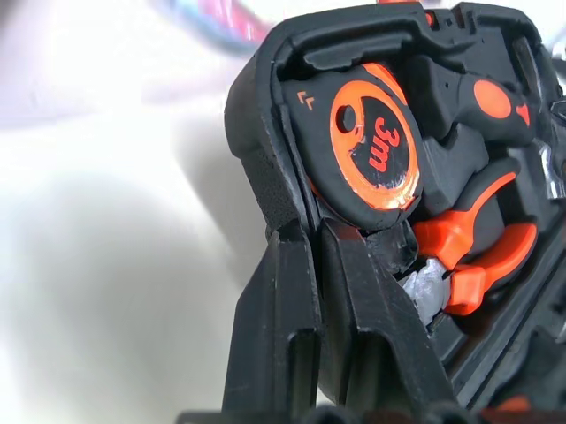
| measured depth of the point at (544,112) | 20.2 cm |
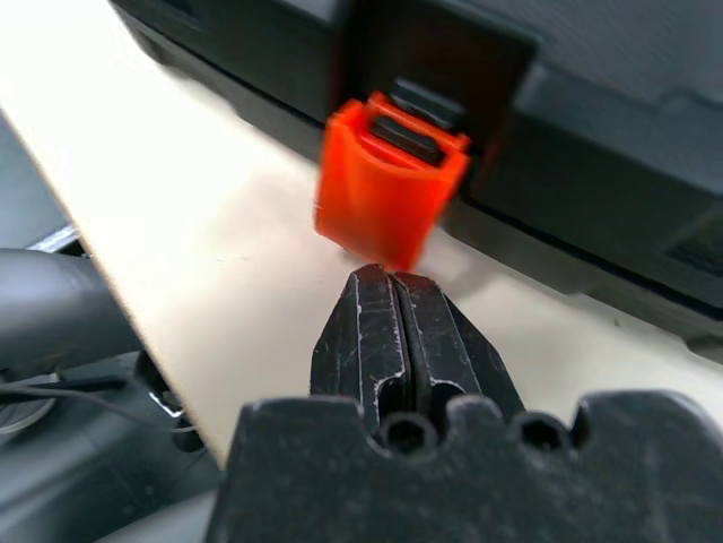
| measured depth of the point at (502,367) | 6.6 cm |
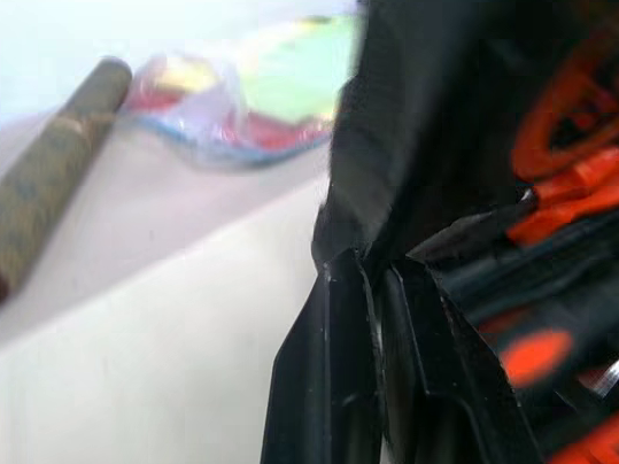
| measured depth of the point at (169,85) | 42.6 cm |
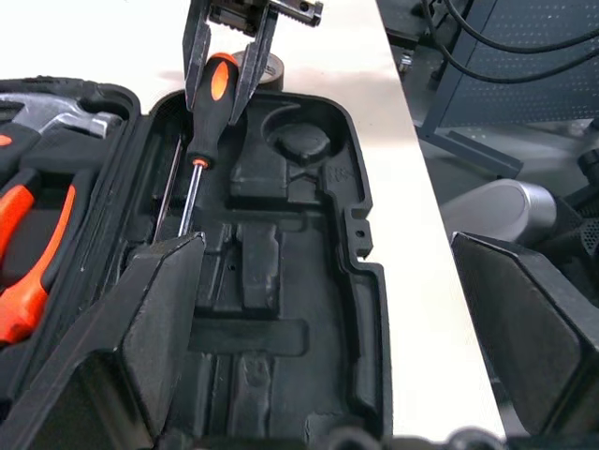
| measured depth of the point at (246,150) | 23.4 cm |
